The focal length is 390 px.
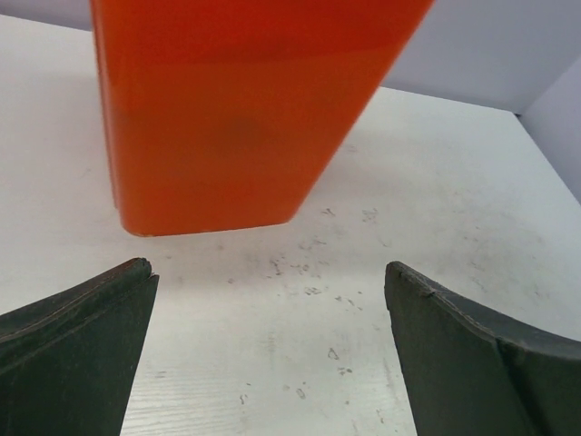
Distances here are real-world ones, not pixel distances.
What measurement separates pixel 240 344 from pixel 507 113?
874 mm

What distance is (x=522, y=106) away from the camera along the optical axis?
3.206 feet

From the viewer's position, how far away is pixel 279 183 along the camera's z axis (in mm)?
448

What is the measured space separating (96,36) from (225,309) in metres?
0.29

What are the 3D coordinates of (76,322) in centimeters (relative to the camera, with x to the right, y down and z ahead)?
(-5.1, 2.5, 9.2)

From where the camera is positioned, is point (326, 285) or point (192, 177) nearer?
point (192, 177)

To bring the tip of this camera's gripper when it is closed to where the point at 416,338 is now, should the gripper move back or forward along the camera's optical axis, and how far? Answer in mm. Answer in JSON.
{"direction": "back", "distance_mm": 36}

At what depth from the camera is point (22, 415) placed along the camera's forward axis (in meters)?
0.07

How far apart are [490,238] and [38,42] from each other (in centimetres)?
78.1

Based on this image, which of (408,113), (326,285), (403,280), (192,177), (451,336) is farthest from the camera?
(408,113)

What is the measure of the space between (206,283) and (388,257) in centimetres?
26.0

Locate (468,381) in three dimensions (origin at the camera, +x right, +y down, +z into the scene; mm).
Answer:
(37, 34, 81)

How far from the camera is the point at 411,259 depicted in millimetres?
568

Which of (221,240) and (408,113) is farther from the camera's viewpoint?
(408,113)

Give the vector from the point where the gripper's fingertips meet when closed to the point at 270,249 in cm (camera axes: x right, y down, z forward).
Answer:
(-1.6, 2.1, 35.3)

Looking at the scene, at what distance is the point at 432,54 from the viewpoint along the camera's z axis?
0.81m

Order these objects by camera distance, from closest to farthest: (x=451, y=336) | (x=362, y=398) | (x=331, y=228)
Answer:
(x=451, y=336) < (x=362, y=398) < (x=331, y=228)

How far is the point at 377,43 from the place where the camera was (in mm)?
319

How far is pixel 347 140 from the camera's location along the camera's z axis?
2.264 feet

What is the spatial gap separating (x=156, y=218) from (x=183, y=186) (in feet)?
0.20

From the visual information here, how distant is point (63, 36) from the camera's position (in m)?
0.62

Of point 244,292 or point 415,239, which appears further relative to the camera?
point 415,239

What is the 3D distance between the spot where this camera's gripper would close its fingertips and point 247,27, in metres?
0.19

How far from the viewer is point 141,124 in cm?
31.7

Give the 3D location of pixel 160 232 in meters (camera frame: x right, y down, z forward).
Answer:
(-0.153, 0.018, 0.458)

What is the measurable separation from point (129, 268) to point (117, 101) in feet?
0.72

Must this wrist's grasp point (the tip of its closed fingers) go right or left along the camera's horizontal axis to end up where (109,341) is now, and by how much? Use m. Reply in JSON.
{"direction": "left", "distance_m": 0.043}
